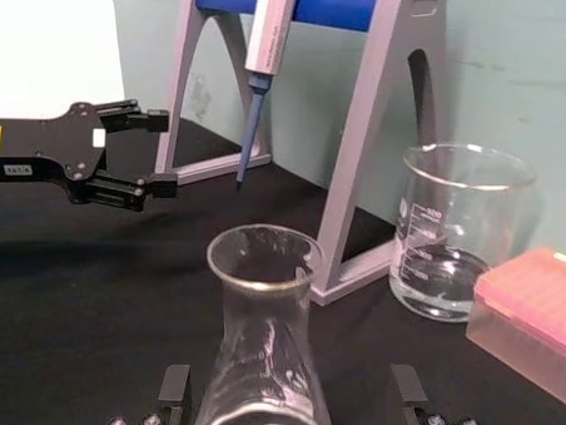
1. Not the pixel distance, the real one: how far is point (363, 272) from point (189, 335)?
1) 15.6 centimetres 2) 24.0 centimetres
1
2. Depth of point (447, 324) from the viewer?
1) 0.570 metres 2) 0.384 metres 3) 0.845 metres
2
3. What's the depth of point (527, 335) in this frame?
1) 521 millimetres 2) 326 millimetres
2
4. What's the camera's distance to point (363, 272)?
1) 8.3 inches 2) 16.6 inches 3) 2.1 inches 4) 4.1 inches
2
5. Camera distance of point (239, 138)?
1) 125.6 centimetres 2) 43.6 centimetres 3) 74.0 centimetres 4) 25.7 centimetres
3
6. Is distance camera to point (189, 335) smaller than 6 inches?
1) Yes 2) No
2
